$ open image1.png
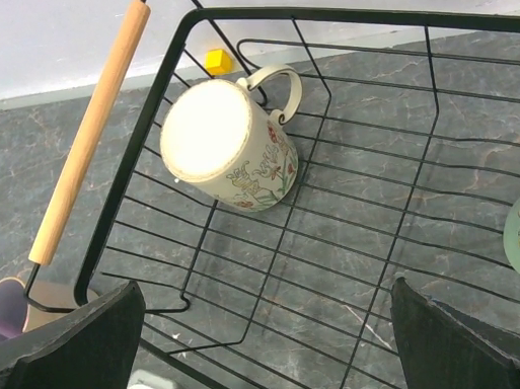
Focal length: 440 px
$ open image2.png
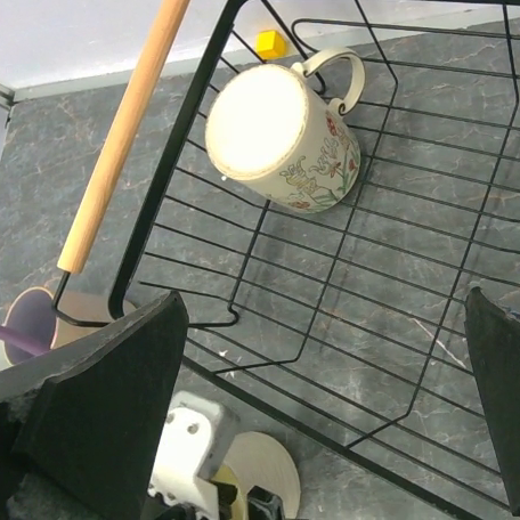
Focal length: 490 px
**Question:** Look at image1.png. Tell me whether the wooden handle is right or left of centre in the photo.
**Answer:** left

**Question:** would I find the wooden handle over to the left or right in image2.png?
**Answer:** left

